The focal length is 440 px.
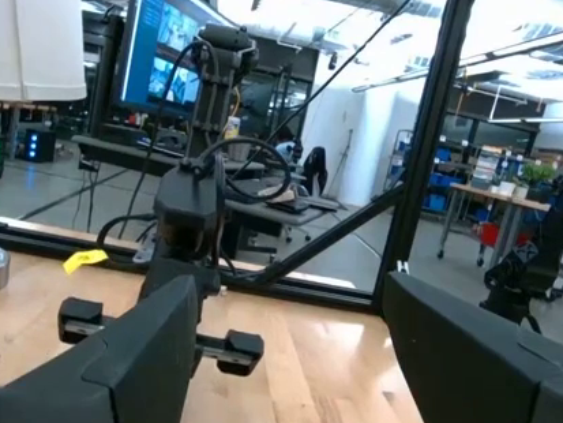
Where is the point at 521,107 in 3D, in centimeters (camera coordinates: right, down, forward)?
(264.6, -115.7, 507.8)

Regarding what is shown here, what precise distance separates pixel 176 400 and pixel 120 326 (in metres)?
0.021

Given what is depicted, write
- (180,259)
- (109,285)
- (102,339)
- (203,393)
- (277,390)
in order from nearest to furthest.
(102,339) < (180,259) < (203,393) < (277,390) < (109,285)

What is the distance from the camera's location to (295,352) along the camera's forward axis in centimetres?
57.7

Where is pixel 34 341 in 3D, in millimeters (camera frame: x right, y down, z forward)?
(-266, 141, 455)

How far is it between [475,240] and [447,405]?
555.9 centimetres

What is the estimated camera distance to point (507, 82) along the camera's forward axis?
5.054 metres

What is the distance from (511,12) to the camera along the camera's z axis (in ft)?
12.785

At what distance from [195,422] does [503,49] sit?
440.6 centimetres

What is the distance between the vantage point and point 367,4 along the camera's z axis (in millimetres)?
4478

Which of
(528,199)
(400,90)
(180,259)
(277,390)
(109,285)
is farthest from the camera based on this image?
(400,90)

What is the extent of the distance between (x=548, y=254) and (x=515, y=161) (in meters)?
4.261

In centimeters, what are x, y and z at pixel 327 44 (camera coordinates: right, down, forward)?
(50.4, -185.2, 493.5)

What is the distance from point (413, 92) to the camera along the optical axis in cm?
484.1

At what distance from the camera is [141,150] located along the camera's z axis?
130.5cm

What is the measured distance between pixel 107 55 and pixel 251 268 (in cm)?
91.2

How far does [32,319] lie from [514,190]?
4.398 metres

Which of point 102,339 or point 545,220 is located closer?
point 102,339

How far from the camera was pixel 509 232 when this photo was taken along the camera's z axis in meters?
4.143

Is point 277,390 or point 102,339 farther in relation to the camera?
point 277,390

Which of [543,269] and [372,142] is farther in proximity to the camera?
[372,142]

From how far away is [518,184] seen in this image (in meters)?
4.246

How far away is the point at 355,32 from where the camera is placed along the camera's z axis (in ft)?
15.968
